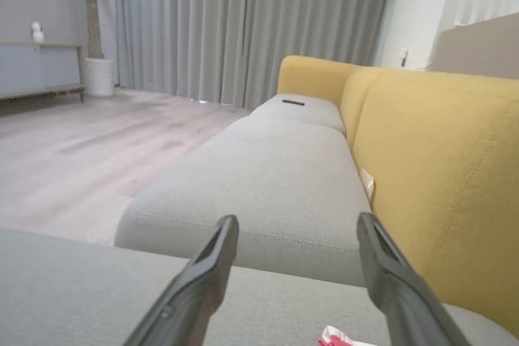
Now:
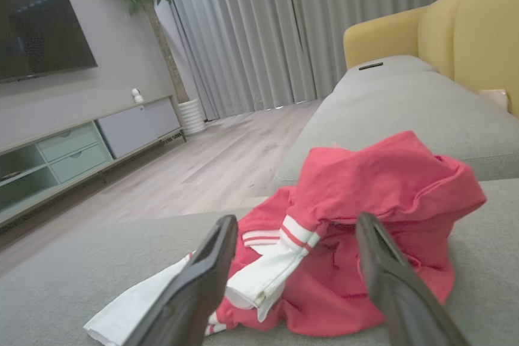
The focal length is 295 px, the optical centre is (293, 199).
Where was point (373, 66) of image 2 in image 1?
[295, 103]
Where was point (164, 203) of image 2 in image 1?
[20, 171]
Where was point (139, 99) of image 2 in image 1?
[38, 37]
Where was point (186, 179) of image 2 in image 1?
[61, 150]
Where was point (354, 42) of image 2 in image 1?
[290, 71]
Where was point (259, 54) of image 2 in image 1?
[198, 41]
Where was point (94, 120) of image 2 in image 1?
out of view
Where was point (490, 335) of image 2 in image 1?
out of view
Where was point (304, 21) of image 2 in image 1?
[252, 30]
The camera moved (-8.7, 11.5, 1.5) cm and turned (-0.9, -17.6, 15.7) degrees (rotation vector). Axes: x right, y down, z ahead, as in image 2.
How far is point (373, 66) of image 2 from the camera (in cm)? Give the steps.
Same point in image 1: (295, 103)
Lens distortion: small
Without the rotation = (295, 103) rotated by (0.9, 17.6, -15.7) degrees = (359, 85)
Disparity in y = 85 - 66 = 19 px
Pixels from centre = 85 - 199 = -114 px
Depth = (focal length × move down - pixels from centre × move ahead) / disparity = (295 × 11.5 - (-114) × 1.5) / 19 = (3392.5 - (-171)) / 19 = 3563.5 / 19 = 187.6 cm
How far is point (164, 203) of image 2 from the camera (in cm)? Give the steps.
Same point in image 1: (20, 171)
Lens distortion: too large to triangulate
Depth by eye ≈ 165.7 cm
